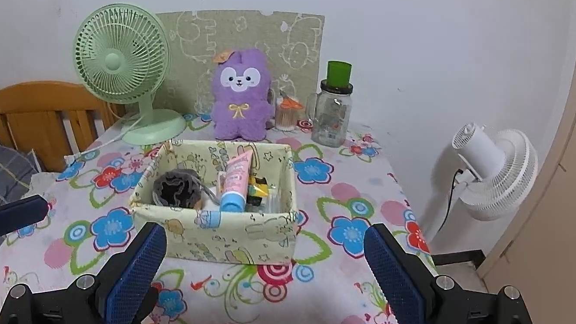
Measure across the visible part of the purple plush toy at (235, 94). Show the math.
Real span ≈ 12.6 cm
Edge pixels: (213, 94), (267, 94)
Apparent span = 267 - 213 = 54 px
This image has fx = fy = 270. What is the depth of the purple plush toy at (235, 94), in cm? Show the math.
Depth = focal length * real span / apparent span = 270 * 12.6 / 54 = 63.0 cm
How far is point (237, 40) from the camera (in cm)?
62.8
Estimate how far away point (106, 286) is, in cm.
6.6
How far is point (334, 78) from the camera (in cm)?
53.4
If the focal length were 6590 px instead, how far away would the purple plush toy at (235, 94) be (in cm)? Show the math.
Depth = focal length * real span / apparent span = 6590 * 12.6 / 54 = 1537.7 cm
